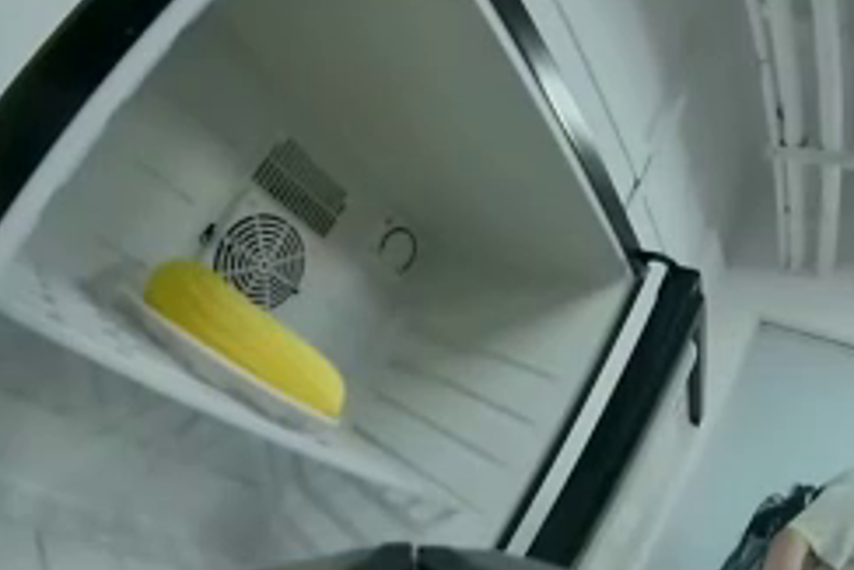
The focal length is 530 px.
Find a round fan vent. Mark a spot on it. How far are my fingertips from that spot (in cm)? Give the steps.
Where the fingertips would meet: at (457, 534), depth: about 11.0 cm
Round fan vent: at (264, 257), depth: about 41.9 cm
Ahead = object depth - fingertip depth = 41.9 - 11.0 = 30.9 cm
Right of the fingertips: about -13.6 cm
Down from the fingertips: about -8.2 cm
Total distance = sqrt(ahead^2 + right^2 + down^2) = sqrt(30.9^2 + (-13.6)^2 + (-8.2)^2) = 34.7 cm
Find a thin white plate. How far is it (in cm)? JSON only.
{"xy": [225, 375], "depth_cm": 27.3}
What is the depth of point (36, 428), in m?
0.326
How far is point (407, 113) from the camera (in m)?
0.364
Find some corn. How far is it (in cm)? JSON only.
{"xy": [187, 291], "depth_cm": 30.8}
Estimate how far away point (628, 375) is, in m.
0.406
